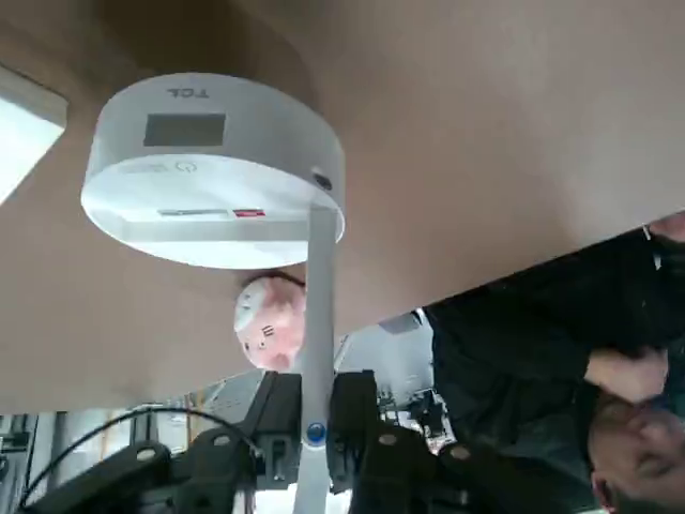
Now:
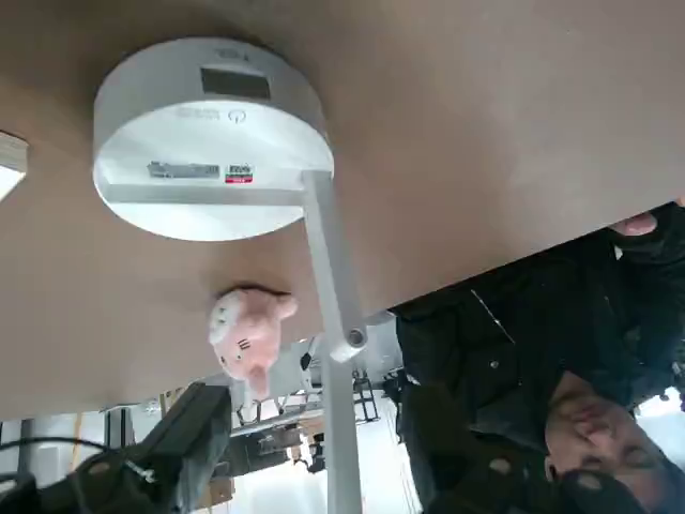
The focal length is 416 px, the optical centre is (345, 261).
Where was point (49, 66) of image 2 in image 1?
[91, 19]
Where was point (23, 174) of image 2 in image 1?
[61, 129]
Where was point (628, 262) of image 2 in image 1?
[668, 273]
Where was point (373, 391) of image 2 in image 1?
[398, 412]
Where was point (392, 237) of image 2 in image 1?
[420, 225]
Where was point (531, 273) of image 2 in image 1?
[565, 279]
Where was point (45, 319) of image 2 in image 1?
[78, 300]
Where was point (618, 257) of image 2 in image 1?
[657, 267]
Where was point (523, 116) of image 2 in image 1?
[558, 88]
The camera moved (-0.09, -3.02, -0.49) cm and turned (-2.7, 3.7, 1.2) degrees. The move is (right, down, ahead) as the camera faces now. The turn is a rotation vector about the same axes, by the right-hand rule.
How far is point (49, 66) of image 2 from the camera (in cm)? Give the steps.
In image 1: (91, 19)
Lens distortion: small
Without the rotation = (91, 19) rotated by (2.7, -3.7, -1.2) degrees = (38, -14)
Shift in y = -14 − 66 = -80 px
Pixels from centre = -14 − 261 = -275 px
Depth = (focal length × move down − pixels from centre × move ahead) / shift = (416 × (-3.02) − (-275) × (-0.49)) / (-80) = (-1256.32 − 134.75) / (-80) = -1391.07 / (-80) = 17.4 cm
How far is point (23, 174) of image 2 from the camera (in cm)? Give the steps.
In image 1: (61, 129)
Lens distortion: small
Without the rotation = (61, 129) rotated by (2.7, -3.7, -1.2) degrees = (11, 107)
Shift in y = 107 − 174 = -67 px
Pixels from centre = 107 − 261 = -154 px
Depth = (focal length × move down − pixels from centre × move ahead) / shift = (416 × (-3.02) − (-154) × (-0.49)) / (-67) = (-1256.32 − 75.46) / (-67) = -1331.78 / (-67) = 19.9 cm
